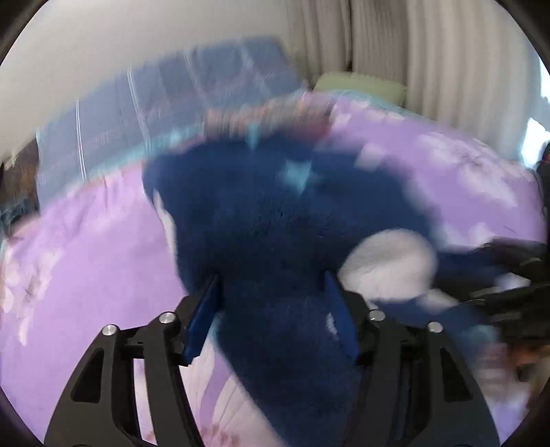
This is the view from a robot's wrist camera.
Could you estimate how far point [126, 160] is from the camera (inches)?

26.1 inches

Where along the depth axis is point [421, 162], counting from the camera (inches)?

11.4 inches

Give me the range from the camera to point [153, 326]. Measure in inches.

2.5 inches

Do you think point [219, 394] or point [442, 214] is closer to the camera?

point [219, 394]

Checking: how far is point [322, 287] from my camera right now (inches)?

4.1 inches

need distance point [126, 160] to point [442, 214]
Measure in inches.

37.4 inches

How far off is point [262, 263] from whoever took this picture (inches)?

4.5 inches

